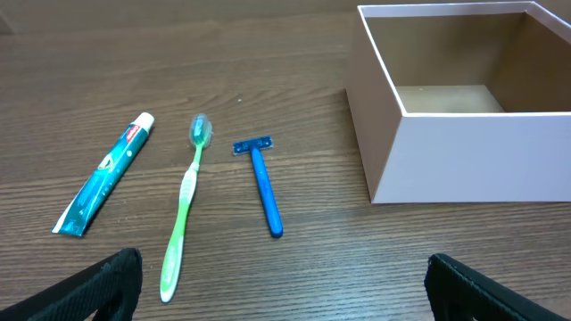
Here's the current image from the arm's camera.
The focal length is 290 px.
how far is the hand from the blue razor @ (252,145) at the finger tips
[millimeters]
219
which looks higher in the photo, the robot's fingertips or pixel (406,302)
The robot's fingertips.
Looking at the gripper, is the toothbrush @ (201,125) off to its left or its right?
left
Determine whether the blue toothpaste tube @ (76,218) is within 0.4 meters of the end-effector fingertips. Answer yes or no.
Yes.
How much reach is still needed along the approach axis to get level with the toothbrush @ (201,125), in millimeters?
222
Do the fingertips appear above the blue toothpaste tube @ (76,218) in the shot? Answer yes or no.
No.
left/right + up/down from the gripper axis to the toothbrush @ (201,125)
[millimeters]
left 92, down 28
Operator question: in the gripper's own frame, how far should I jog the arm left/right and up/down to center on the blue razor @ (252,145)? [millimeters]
left 37, down 47
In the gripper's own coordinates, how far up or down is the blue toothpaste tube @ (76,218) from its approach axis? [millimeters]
down 79
